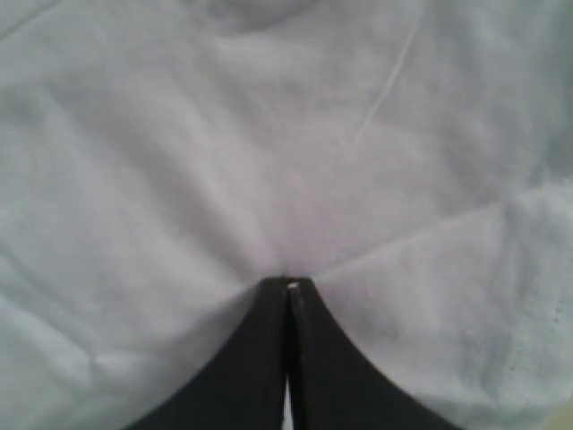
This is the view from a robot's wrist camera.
**Question:** Estimate how far from the lens pixel [417, 50] is.
Options: 4.8cm | 2.2cm | 21.8cm | 10.2cm
**Answer:** 10.2cm

**Question:** Which sits in front relative to the camera, pixel [543, 369] or pixel [534, 18]?
Options: pixel [534, 18] | pixel [543, 369]
**Answer:** pixel [534, 18]

**Question:** How far is pixel [565, 292] from me, looking through this camera?
Options: 12.7cm | 29.4cm | 19.3cm
**Answer:** 12.7cm

**Question:** Say whether pixel [340, 232] is located less than 8cm from the camera that shot this.
Options: Yes | No
**Answer:** No

**Question:** Can you tell if pixel [383, 59] is more than 13cm away from the camera?
Options: Yes | No
**Answer:** No

**Question:** Along the viewing direction, how far away is pixel [564, 68]?
Options: 3.3cm | 4.9cm | 10.8cm | 7.3cm
**Answer:** 10.8cm

**Question:** Any idea how far pixel [543, 369] is from pixel [534, 18]?
Options: 19.9cm | 39.7cm | 78.8cm | 10.0cm
**Answer:** 10.0cm

